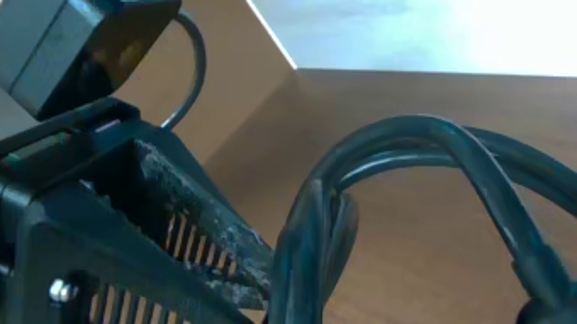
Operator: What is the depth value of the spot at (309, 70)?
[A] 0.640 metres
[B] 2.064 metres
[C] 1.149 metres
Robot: [C] 1.149 metres
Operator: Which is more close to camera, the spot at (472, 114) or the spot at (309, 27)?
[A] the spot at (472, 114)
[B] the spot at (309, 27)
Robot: [A] the spot at (472, 114)
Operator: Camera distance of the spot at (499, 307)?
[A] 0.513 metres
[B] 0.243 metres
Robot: [A] 0.513 metres
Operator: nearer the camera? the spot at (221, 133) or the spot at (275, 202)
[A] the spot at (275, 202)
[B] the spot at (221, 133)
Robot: [A] the spot at (275, 202)
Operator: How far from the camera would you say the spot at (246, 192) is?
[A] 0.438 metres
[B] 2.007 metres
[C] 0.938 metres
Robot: [C] 0.938 metres
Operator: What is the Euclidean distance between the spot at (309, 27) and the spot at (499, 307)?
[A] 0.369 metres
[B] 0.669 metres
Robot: [B] 0.669 metres
